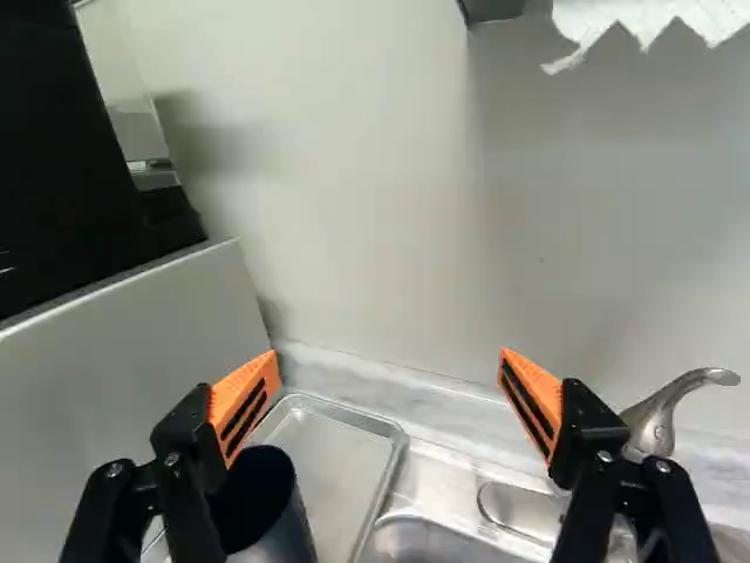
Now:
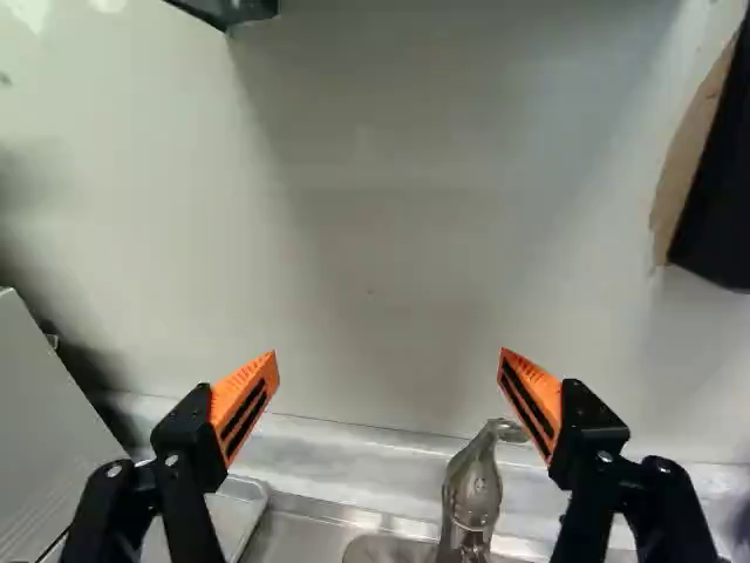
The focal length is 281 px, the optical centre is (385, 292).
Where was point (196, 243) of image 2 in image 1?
[385, 212]
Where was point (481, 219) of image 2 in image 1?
[676, 198]
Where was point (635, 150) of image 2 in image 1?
out of view
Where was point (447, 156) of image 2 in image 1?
[655, 139]
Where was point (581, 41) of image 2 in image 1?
out of view
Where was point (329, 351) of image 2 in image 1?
[482, 314]
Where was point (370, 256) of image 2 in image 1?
[551, 228]
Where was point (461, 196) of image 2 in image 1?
[661, 176]
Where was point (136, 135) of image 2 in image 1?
[359, 119]
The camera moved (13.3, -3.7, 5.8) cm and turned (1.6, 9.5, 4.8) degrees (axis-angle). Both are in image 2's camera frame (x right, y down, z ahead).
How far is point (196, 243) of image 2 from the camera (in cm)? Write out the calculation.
Same point in image 1: (385, 212)
Lens distortion: small
Without the rotation = (385, 212) rotated by (-1.6, -9.5, -4.8) degrees = (332, 221)
Disparity in x = 332 - 196 = 136 px
Pixels from centre = 332 - 385 = -53 px
Depth = (focal length · move right - pixels from centre · move ahead) / disparity = (281 · 13.3 - (-53) · 5.8) / 136 = (3737.3 - (-307.4)) / 136 = 4044.7 / 136 = 29.7 cm
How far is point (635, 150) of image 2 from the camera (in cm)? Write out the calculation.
Same point in image 1: out of view, so can't triangulate
Estimated depth ≈ 19.5 cm
